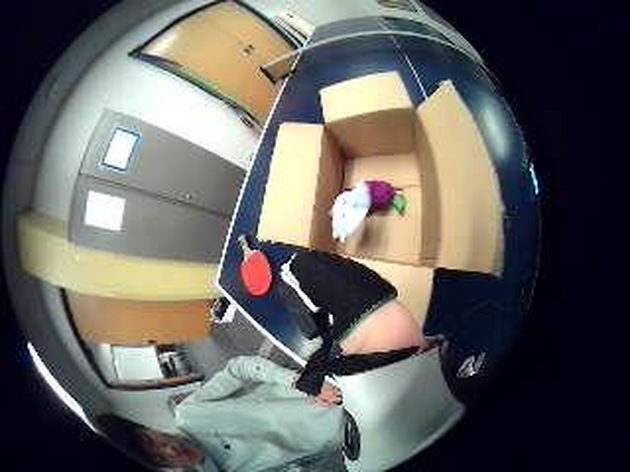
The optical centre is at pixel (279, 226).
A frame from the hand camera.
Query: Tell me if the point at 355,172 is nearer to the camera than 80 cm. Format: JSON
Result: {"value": true}
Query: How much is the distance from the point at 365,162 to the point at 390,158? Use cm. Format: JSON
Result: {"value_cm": 7.2}
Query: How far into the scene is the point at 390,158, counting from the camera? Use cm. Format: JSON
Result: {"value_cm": 32.4}
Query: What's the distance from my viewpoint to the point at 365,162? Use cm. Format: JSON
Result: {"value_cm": 36.9}
